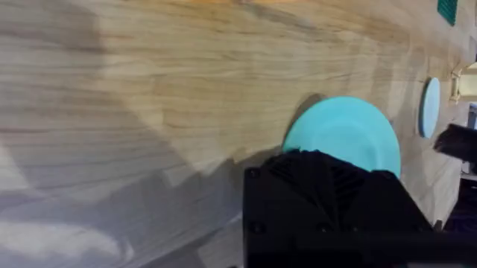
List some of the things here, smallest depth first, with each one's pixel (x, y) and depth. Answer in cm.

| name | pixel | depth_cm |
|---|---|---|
| light blue plate | [352, 129] | 19.0 |
| light blue plate | [429, 109] | 50.8 |

